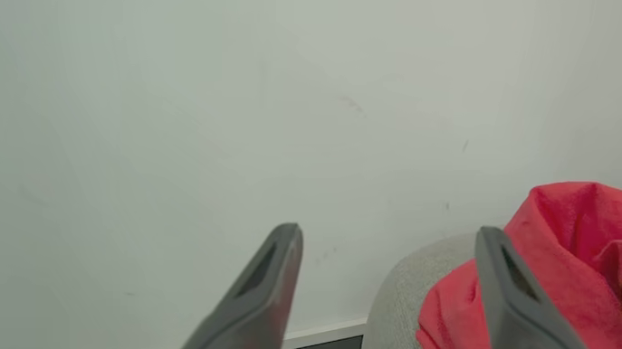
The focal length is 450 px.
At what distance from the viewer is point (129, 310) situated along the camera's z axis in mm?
710

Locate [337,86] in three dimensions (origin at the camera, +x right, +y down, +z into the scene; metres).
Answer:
(0.035, -0.114, 0.593)

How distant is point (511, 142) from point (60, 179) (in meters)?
0.614

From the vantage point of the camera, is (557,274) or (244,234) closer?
(557,274)

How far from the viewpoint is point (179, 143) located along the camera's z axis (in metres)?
0.618

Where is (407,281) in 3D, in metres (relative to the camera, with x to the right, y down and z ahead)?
(0.087, 0.097, 0.390)

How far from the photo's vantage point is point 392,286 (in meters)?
0.406

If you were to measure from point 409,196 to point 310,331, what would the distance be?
0.932 ft

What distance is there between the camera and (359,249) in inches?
26.95

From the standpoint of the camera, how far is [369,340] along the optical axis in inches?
15.61

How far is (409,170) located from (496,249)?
55.5 centimetres

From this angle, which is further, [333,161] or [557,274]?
[333,161]

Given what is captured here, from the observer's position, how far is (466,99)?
60.0cm

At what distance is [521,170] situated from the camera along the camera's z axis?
25.20 inches

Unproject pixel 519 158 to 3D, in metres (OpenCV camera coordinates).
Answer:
(0.312, -0.026, 0.633)

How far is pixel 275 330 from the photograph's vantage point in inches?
3.41

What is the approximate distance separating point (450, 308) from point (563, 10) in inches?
19.33

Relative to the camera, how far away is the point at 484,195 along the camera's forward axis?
0.654 meters

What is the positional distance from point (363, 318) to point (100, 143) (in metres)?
0.460

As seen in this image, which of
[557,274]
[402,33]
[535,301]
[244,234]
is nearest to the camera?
[535,301]

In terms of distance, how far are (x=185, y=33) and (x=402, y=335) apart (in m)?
0.432

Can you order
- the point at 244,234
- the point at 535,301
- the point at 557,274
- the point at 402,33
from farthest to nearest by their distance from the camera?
the point at 244,234, the point at 402,33, the point at 557,274, the point at 535,301
